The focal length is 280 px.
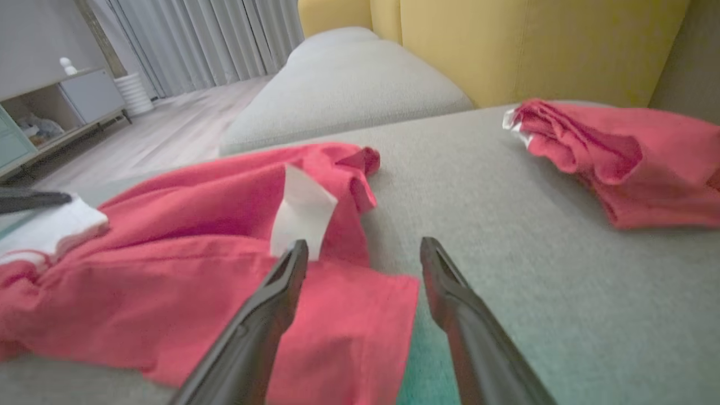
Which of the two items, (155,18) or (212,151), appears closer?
(212,151)

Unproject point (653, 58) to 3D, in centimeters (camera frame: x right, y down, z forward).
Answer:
(50.1, -24.7, 46.3)

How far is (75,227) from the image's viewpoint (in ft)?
0.64

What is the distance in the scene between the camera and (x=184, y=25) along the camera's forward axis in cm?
309.9

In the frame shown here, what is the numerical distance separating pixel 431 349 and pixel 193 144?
1.94 metres

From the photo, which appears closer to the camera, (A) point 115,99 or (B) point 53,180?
(B) point 53,180

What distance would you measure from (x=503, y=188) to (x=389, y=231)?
99 millimetres

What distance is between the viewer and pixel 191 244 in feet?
0.49

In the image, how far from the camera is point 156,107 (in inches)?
120.00

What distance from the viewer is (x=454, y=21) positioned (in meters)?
0.68

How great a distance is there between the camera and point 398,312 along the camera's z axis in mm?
126

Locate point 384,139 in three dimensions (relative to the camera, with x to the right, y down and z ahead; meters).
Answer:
(0.028, -0.074, 0.334)

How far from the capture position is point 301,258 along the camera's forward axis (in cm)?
9.8

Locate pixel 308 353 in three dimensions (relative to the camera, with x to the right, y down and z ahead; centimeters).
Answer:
(-2.2, 6.4, 11.3)

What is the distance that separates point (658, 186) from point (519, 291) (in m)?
0.10

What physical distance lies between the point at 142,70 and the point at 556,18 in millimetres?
4182

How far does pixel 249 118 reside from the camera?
61.9 cm

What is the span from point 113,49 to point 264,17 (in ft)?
4.92

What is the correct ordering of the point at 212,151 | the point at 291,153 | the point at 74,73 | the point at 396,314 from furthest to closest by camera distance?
the point at 74,73 → the point at 212,151 → the point at 291,153 → the point at 396,314

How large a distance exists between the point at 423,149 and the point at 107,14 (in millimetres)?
4193

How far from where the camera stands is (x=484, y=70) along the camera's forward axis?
559 millimetres

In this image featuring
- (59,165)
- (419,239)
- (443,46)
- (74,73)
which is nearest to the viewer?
(419,239)

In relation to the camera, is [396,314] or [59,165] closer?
[396,314]
